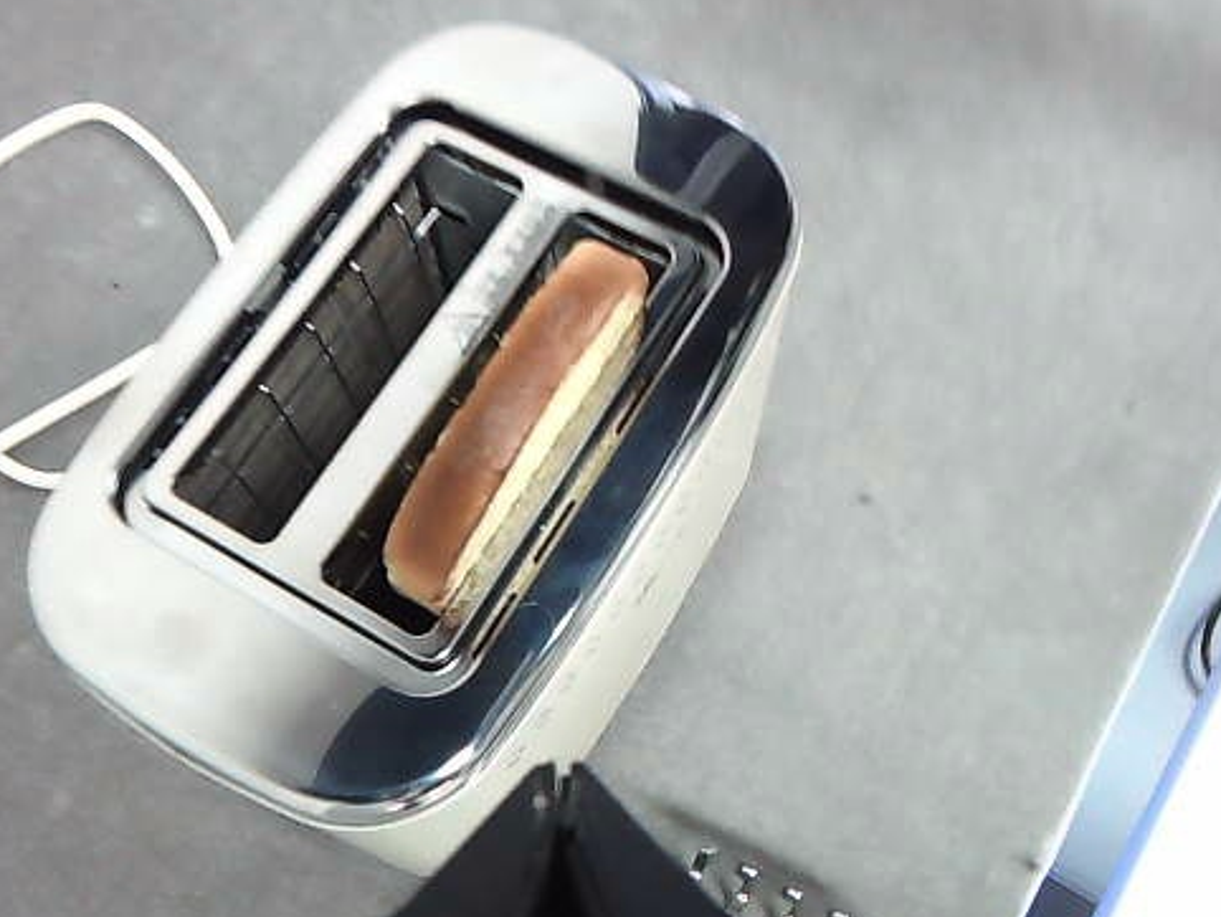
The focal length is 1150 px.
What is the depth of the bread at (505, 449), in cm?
29.2
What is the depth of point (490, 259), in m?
0.350
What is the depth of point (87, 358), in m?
0.553
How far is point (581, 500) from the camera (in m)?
0.321
